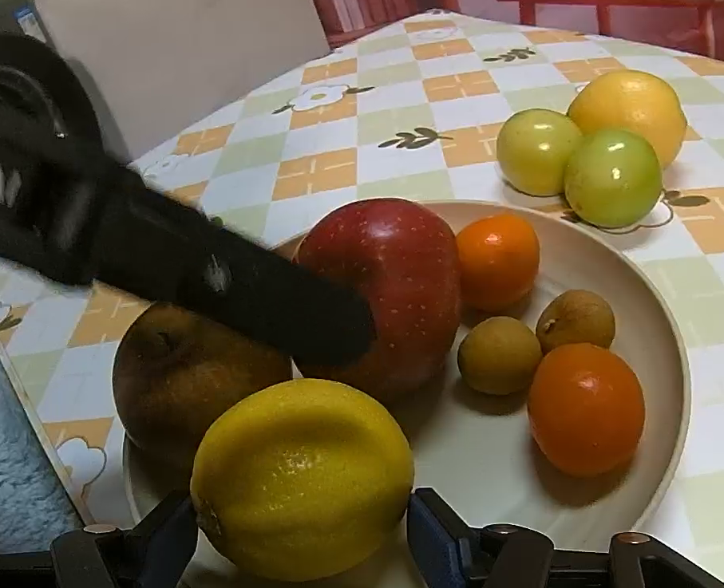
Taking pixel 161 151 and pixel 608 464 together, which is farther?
pixel 161 151

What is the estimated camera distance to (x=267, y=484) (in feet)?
0.389

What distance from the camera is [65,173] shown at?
7.0 centimetres

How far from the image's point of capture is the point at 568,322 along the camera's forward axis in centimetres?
19.4

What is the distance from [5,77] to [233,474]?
3.990ft

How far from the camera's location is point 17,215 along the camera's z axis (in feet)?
0.223

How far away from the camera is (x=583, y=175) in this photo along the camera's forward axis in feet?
0.838

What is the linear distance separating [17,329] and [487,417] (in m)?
0.296

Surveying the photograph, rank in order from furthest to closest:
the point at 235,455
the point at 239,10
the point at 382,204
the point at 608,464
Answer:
1. the point at 239,10
2. the point at 382,204
3. the point at 608,464
4. the point at 235,455

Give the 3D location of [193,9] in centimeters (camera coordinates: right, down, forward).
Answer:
(-34.0, -61.4, 113.3)

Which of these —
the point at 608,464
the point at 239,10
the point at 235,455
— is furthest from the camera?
the point at 239,10

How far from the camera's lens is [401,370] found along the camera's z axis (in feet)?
0.591

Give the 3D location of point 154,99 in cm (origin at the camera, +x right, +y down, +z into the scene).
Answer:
(-46.6, -46.1, 127.1)

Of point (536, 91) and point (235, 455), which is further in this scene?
point (536, 91)

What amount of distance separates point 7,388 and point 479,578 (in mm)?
307

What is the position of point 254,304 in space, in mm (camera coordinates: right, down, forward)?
(-20, 2, 109)

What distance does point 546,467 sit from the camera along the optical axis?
17.8 cm

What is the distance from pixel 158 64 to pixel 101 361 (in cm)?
112.6

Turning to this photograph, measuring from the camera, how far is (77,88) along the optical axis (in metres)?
1.160

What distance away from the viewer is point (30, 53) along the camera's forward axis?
102.8 centimetres

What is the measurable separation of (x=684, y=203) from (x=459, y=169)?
13.2cm

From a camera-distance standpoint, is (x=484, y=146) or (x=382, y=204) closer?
(x=382, y=204)

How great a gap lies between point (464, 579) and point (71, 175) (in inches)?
3.40
